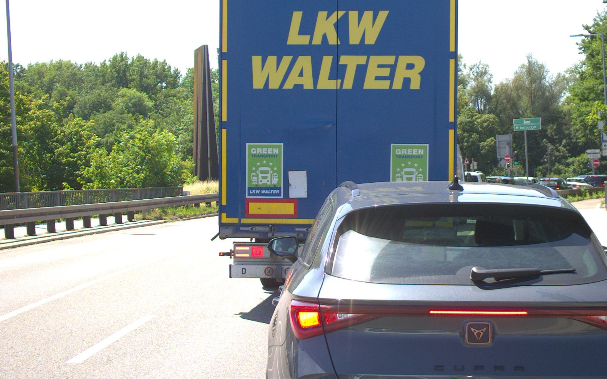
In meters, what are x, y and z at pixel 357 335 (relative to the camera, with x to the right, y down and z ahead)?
(0.22, 0.60, 4.32)

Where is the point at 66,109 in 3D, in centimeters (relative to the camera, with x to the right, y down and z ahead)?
(-1040, -333, 4788)

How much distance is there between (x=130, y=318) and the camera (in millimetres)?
11378

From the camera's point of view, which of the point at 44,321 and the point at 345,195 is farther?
the point at 44,321

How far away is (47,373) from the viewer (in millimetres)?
8211

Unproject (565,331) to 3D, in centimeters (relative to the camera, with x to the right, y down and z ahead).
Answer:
(103, 56, 422)

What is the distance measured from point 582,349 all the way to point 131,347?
5952 millimetres

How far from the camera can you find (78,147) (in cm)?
4537

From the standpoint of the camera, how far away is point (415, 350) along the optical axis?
4190 millimetres

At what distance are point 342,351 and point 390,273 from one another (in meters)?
0.40

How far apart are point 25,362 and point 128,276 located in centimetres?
740

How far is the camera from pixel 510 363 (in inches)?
164

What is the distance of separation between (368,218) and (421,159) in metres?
6.82

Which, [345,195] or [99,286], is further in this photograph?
[99,286]

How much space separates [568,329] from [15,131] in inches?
1271

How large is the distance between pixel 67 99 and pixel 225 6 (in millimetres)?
38039

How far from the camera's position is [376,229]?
470 cm

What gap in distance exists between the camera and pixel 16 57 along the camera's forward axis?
118 feet

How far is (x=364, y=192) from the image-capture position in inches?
236

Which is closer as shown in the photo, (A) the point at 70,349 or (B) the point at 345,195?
(B) the point at 345,195

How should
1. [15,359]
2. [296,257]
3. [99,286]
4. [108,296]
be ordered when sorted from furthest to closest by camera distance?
[99,286] > [108,296] > [15,359] > [296,257]

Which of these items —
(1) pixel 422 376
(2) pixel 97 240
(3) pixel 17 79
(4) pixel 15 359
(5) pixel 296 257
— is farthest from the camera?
(3) pixel 17 79

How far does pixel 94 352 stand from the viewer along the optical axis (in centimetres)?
911
